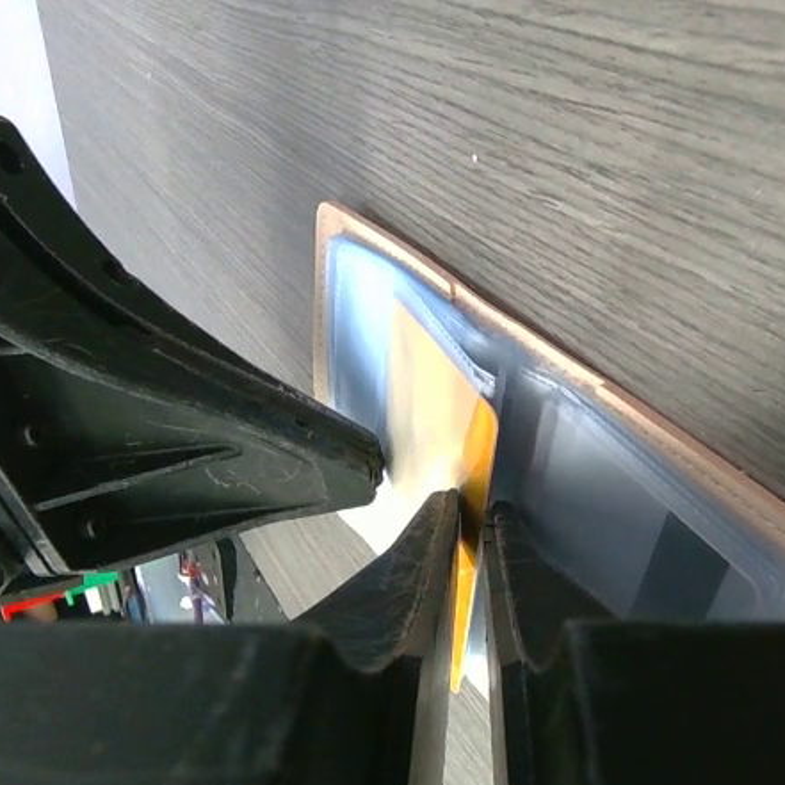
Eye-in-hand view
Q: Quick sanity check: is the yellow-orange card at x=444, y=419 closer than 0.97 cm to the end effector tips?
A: No.
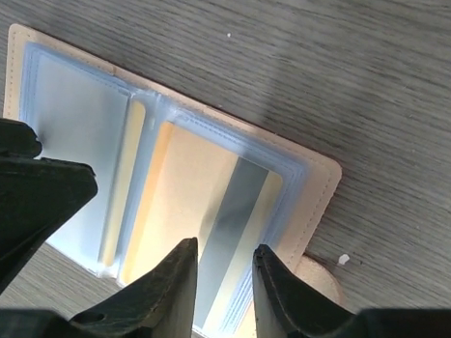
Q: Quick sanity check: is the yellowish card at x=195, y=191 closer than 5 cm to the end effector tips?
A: Yes.
